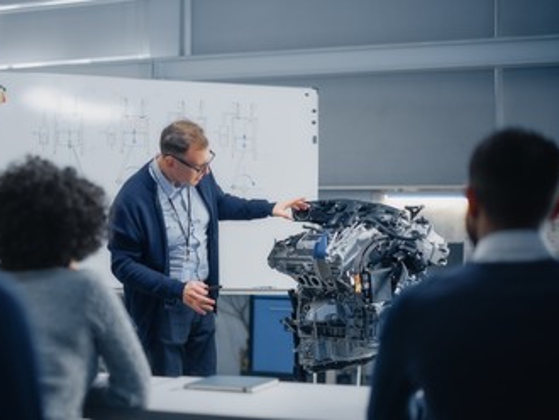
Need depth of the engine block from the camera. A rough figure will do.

Roughly 4.9 m.

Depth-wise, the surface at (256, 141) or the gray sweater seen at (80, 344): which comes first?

The gray sweater seen at (80, 344).

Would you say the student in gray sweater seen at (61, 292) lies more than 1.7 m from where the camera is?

Yes.

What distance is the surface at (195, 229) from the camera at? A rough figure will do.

Roughly 5.7 m.

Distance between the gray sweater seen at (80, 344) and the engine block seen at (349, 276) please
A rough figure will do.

Roughly 1.7 m.

